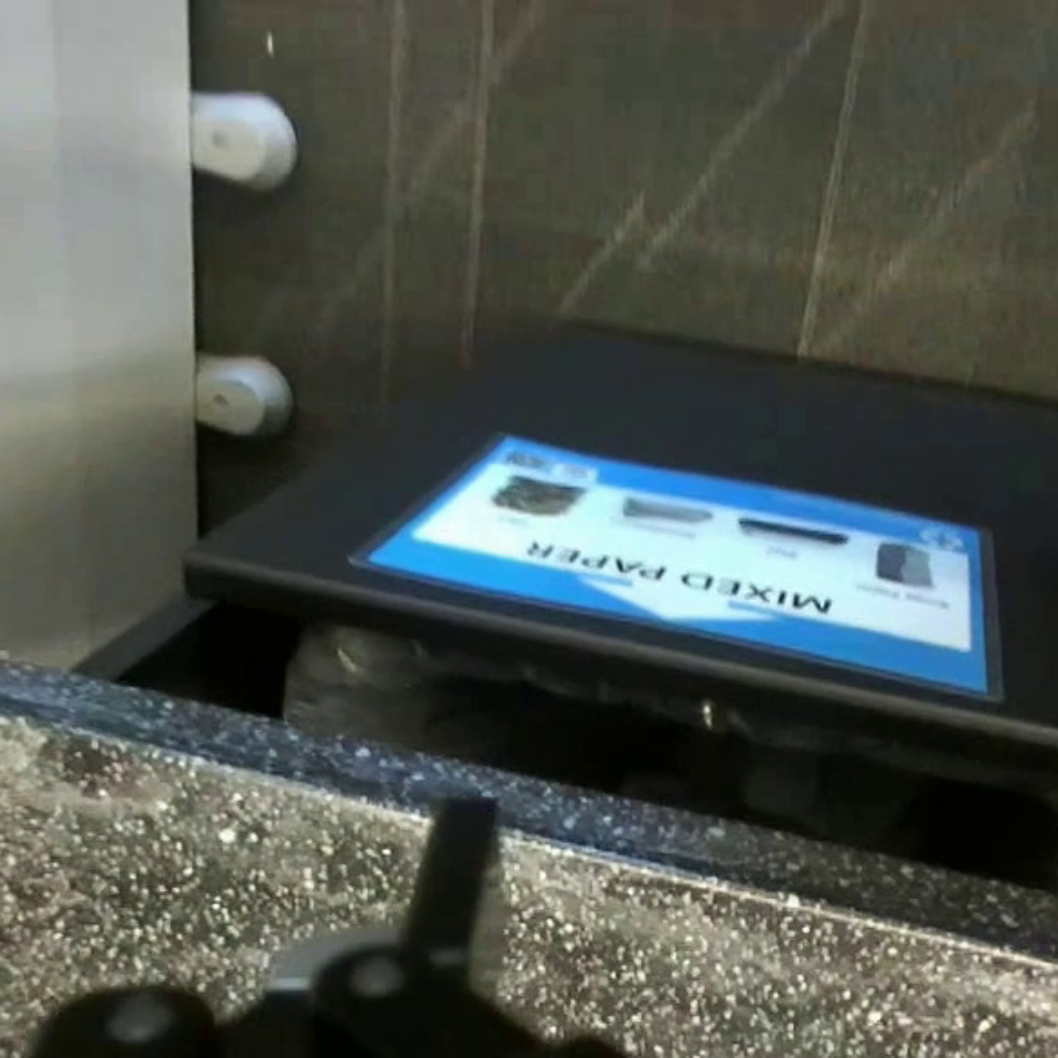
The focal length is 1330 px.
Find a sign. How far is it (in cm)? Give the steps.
Pixel: (792, 573)
Opposite edges: (431, 498), (993, 615)
Span in the image = √((993 − 431)² + (615 − 498)²) = 574 px
True span ≈ 29.0 cm
Depth = focal length × true span ÷ span in the image = 1330 × 29.0 ÷ 574 = 67.2 cm
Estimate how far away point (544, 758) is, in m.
0.689
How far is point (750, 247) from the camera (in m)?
1.121
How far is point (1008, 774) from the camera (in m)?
0.561
